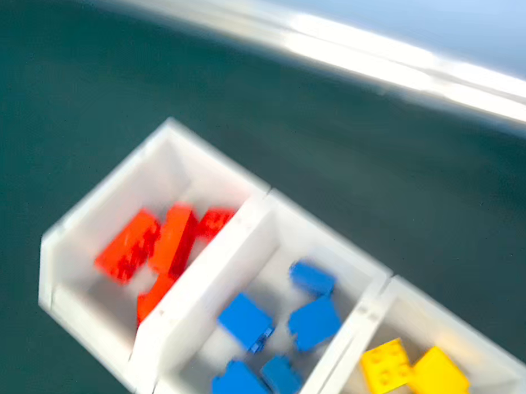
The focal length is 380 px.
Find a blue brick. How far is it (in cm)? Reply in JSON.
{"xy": [314, 322], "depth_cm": 33.3}
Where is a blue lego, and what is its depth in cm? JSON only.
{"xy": [238, 389], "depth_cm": 31.0}
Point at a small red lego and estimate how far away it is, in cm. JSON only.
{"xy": [121, 258], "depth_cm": 34.6}
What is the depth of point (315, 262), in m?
0.36
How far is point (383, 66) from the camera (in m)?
0.42
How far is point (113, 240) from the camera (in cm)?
34.9
